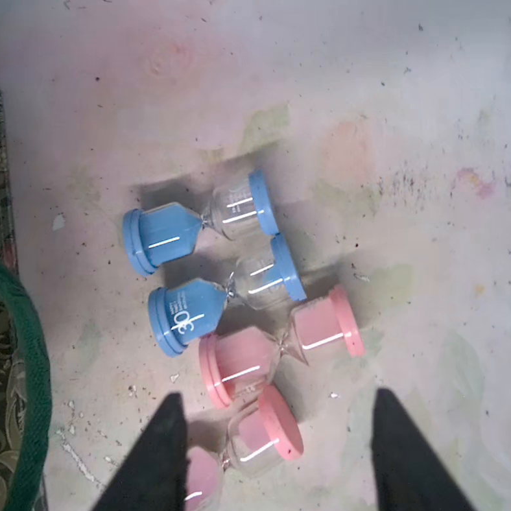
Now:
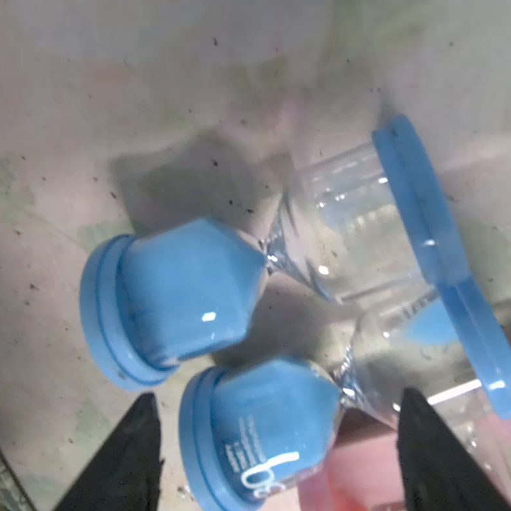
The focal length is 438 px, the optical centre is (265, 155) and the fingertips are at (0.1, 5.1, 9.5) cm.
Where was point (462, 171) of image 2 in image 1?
[291, 204]
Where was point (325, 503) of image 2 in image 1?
[211, 354]
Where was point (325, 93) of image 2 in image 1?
[237, 165]
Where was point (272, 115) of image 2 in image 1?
[214, 171]
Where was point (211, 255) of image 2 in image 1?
[178, 215]
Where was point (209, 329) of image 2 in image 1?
[175, 247]
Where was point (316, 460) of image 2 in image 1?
[211, 326]
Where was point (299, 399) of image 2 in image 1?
[207, 293]
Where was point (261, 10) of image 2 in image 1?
[216, 129]
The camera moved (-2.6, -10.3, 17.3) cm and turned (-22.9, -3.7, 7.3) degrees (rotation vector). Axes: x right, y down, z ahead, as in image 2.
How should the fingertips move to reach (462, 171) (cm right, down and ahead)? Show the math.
Match in image 1: (291, 204)
Lens distortion: small
Corrected for the turn = (291, 204) rotated by (22.9, 3.7, -7.3) degrees = (316, 19)
Parallax in y = 19 − 171 = -152 px
Pixels from centre = 19 − 155 = -136 px
Depth = (focal length × move down − pixels from centre × move ahead) / parallax = (438 × (-10.3) − (-136) × 17.3) / (-152) = (-4511.4 − (-2352.8)) / (-152) = -2158.6 / (-152) = 14.2 cm
Right of the camera = (x − centre x) × depth / focal length = (462 − 265) × 14.2 / 438 = 6.4 cm
Down from the camera = (y − centre y) × depth / focal length = (171 − 155) × 14.2 / 438 = 0.5 cm
Offset = (right, down, depth) − fingertips = (6.4, 0.5, 14.2) − (0.1, 5.1, 9.5) = (6.3, -4.6, 4.7) cm
Between the fingers? no
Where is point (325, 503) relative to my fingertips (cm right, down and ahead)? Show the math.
Match in image 1: (211, 354)
Lens distortion: small
Corrected for the turn = (211, 354) rotated by (22.9, 3.7, -7.3) degrees = (256, 170)
Parallax in y = 170 − 503 = -333 px
Pixels from centre = 170 − 155 = 15 px
Depth = (focal length × move down − pixels from centre × move ahead) / parallax = (438 × (-10.3) − 15 × 17.3) / (-333) = (-4511.4 − 259.5) / (-333) = -4770.9 / (-333) = 14.3 cm
Right of the camera ≈ 2.0 cm
Down from the camera ≈ 10.6 cm
Offset = (right, down, depth) − fingertips = (2.0, 10.6, 14.3) − (0.1, 5.1, 9.5) = (1.9, 5.5, 4.8) cm
Between the fingers? no
